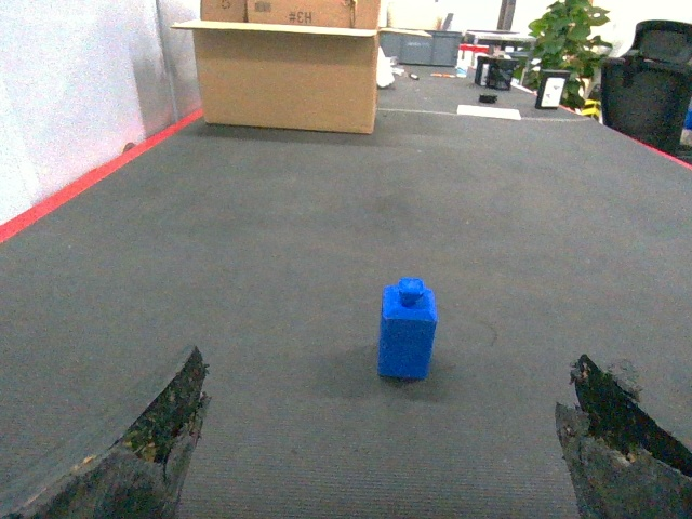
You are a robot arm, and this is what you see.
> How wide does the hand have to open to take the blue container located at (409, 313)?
1.8 inches.
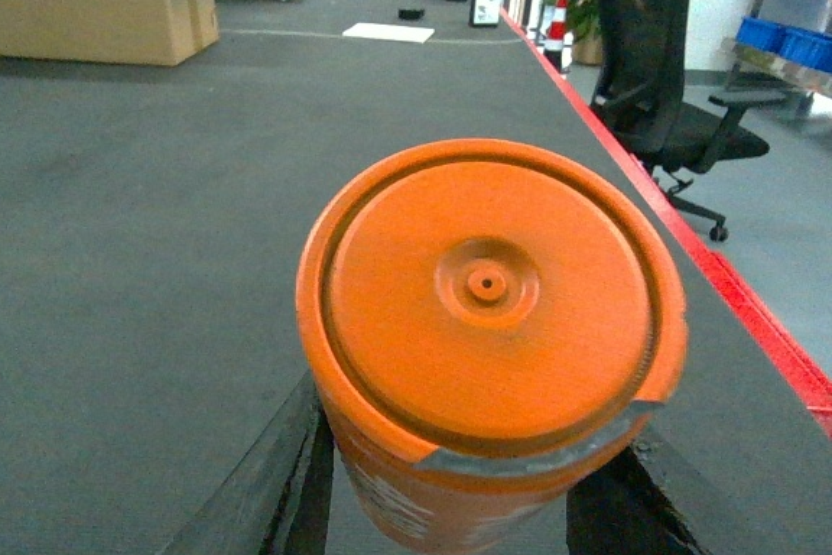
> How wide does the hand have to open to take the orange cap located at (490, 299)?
1.7 inches.
